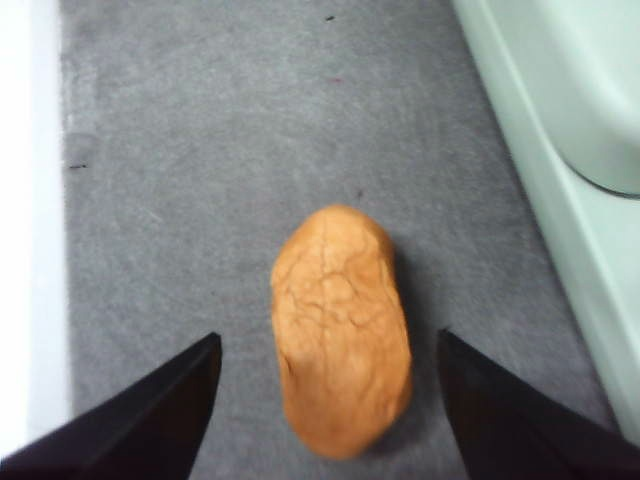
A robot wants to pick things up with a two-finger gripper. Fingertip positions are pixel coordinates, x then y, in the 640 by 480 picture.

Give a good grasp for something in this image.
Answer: [[254, 340], [424, 318]]

